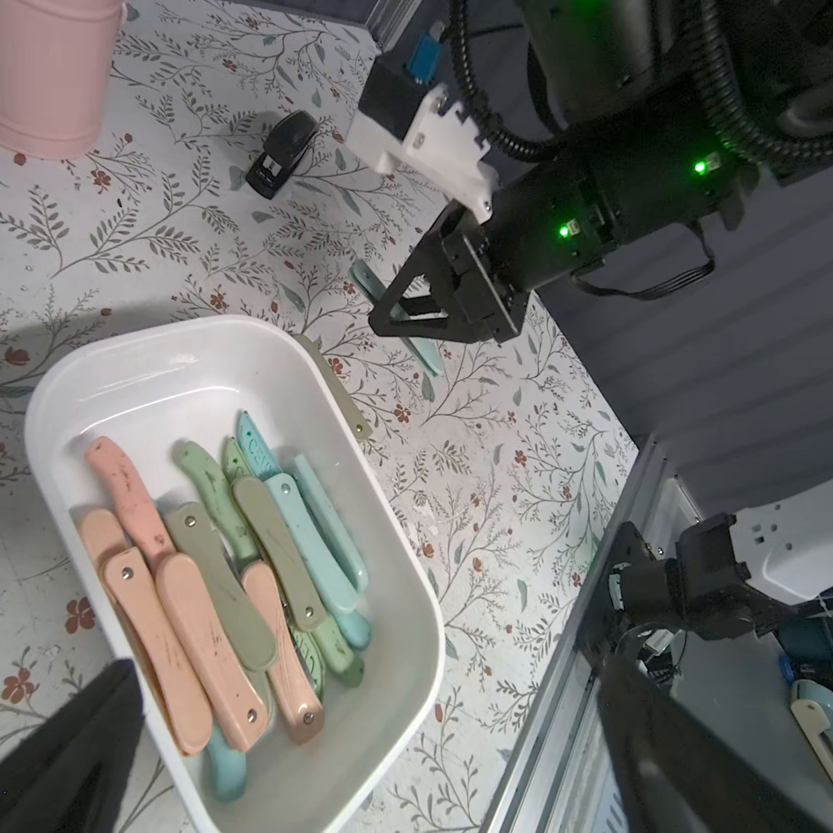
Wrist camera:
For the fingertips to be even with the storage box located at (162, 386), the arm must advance 21cm.
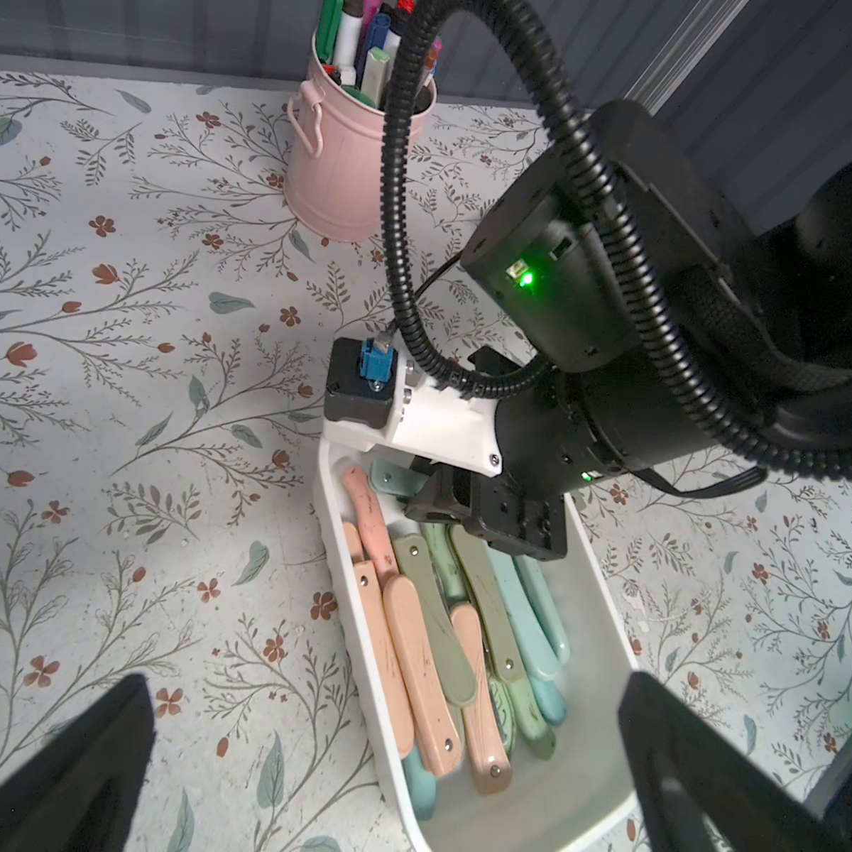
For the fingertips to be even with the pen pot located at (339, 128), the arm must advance 32cm.
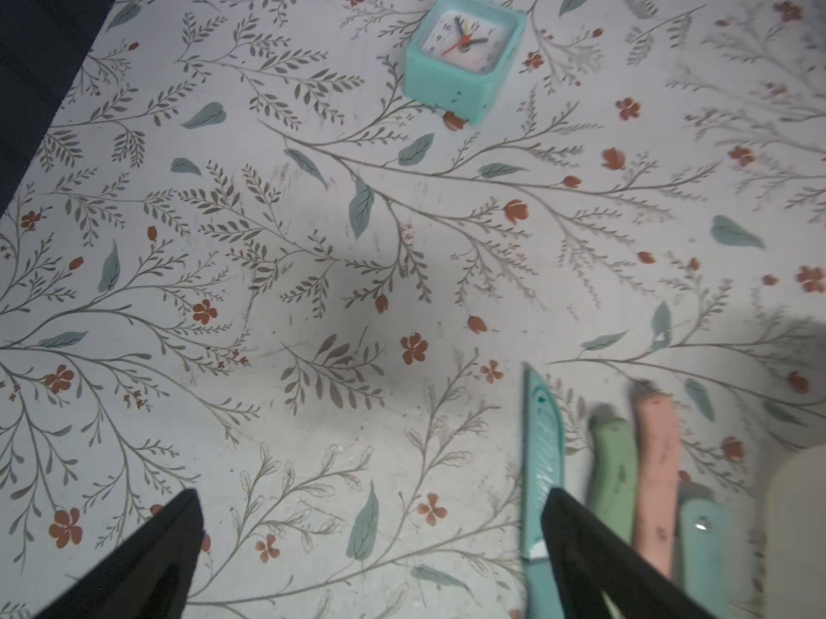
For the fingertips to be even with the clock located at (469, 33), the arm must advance 21cm.
